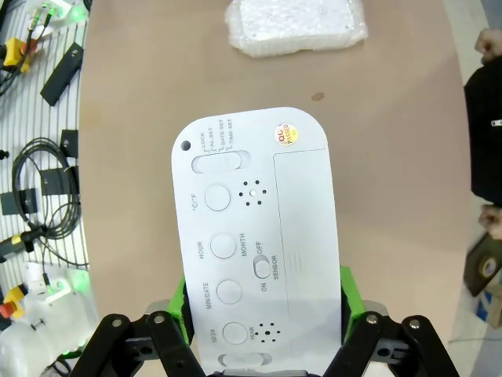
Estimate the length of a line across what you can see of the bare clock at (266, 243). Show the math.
Physical size ~ 6.4 cm
Opposite edges: (181, 253), (338, 236)
Apparent size = sqrt((338 - 181)**2 + (253 - 236)**2) = 158 px
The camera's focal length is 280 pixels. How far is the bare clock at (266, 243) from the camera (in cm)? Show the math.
Depth = focal length * physical size / apparent size = 280 * 6.4 / 158 = 11.3 cm
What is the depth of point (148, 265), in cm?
38.6
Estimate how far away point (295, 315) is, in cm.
11.1
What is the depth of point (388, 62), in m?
0.334
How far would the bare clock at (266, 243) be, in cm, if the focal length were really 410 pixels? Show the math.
Depth = focal length * physical size / apparent size = 410 * 6.4 / 158 = 16.6 cm
